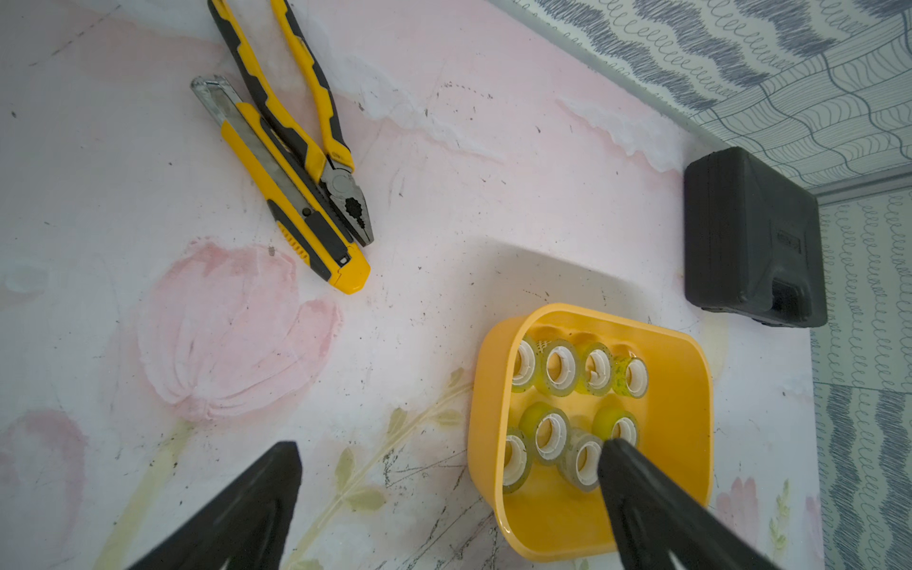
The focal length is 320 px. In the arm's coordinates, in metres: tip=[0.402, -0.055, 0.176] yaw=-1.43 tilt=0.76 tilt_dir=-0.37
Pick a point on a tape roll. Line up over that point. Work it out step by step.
Tape roll: pixel (543, 422)
Going straight down, the gripper lands at: (360, 387)
Offset right in the image ≈ 0.166 m
Offset up in the image ≈ -0.039 m
Image right, in the arm's axes = (cos(yaw), sin(yaw)) = (cos(-1.43), sin(-1.43)) = (0.140, -0.990)
Image up, in the arm's axes = (-sin(yaw), cos(yaw)) = (0.990, 0.140)
Move = offset right * image right + offset up * image up = 0.166 * (0.140, -0.990) + (-0.039) * (0.990, 0.140) = (-0.015, -0.170) m
Target = tip + move = (0.402, -0.055) + (-0.015, -0.170) = (0.387, -0.225) m
Length of the move = sqrt((-0.015)^2 + (-0.170)^2) = 0.171 m
Lined up to begin with (within 0.02 m)? 0.171 >= 0.02, so no
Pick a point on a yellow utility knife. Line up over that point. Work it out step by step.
Yellow utility knife: pixel (305, 216)
Going straight down, the gripper lands at: (360, 387)
Offset right in the image ≈ -0.044 m
Offset up in the image ≈ 0.110 m
Image right, in the arm's axes = (cos(yaw), sin(yaw)) = (cos(-1.43), sin(-1.43)) = (0.140, -0.990)
Image up, in the arm's axes = (-sin(yaw), cos(yaw)) = (0.990, 0.140)
Move = offset right * image right + offset up * image up = -0.044 * (0.140, -0.990) + 0.110 * (0.990, 0.140) = (0.103, 0.059) m
Target = tip + move = (0.402, -0.055) + (0.103, 0.059) = (0.505, 0.004) m
Length of the move = sqrt(0.103^2 + 0.059^2) = 0.119 m
Lined up to begin with (within 0.02 m)? 0.119 >= 0.02, so no
